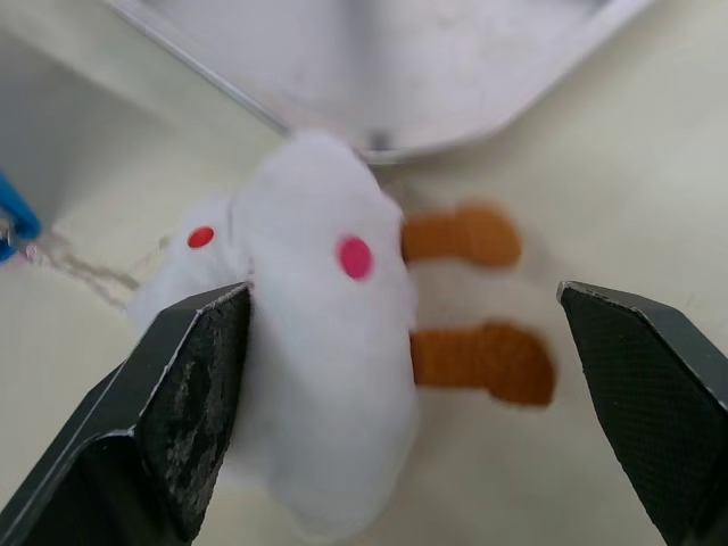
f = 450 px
1. How far from the camera would you say the point at <270, 269> is?
[1] 2.0 cm
[2] 5.7 cm
[3] 3.4 cm
[4] 9.5 cm
4
2. Which is further into the scene, the point at <215, 291> or the point at <692, 474>?
[1] the point at <215, 291>
[2] the point at <692, 474>
1
3. Tell me how far it is between the point at <215, 291> and the point at <261, 174>.
[1] 12.4 cm
[2] 8.3 cm
[3] 5.6 cm
[4] 3.8 cm
4
4. Judge whether the point at <261, 174> lies more than 6 cm away from the camera.
[1] No
[2] Yes
2
5. What depth would a depth sensor at the camera report for the point at <619, 379>?
[1] 11.2 cm
[2] 7.9 cm
2
6. What is the true 3D distance from the point at <18, 496> to the point at <680, 466>?
[1] 76.7 cm
[2] 17.9 cm
[3] 8.7 cm
[4] 37.1 cm
3
7. Distance of the point at <18, 496> from the lens?
[1] 0.5 cm
[2] 1.1 cm
[3] 5.2 cm
[4] 2.4 cm
3
8. Give me the direct distance from the point at <692, 474> to the point at <270, 269>.
[1] 11.9 cm
[2] 18.0 cm
[3] 7.9 cm
3
